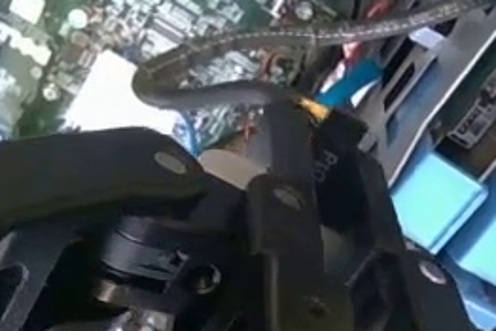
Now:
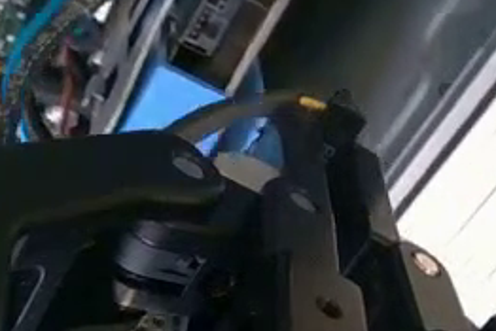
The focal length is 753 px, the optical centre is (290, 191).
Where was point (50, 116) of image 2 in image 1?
hidden
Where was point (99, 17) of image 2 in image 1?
[354, 103]
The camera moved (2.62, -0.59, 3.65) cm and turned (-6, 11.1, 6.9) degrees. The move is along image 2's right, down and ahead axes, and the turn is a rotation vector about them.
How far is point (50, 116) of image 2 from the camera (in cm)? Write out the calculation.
Match in image 1: hidden, so can't triangulate
Depth by eye ≈ 25.8 cm
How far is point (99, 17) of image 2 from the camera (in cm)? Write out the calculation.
Match in image 1: (354, 103)
Lens distortion: small
With the camera's turn undone = (354, 103) rotated by (6, -11.1, -6.9) degrees = (192, 23)
Disparity in x = 192 - 99 = 93 px
Pixels from centre = 192 - 290 = -98 px
Depth = (focal length · move right - pixels from centre · move ahead) / disparity = (753 · 2.62 - (-98) · 3.65) / 93 = (1972.86 - (-357.7)) / 93 = 2330.56 / 93 = 25.1 cm
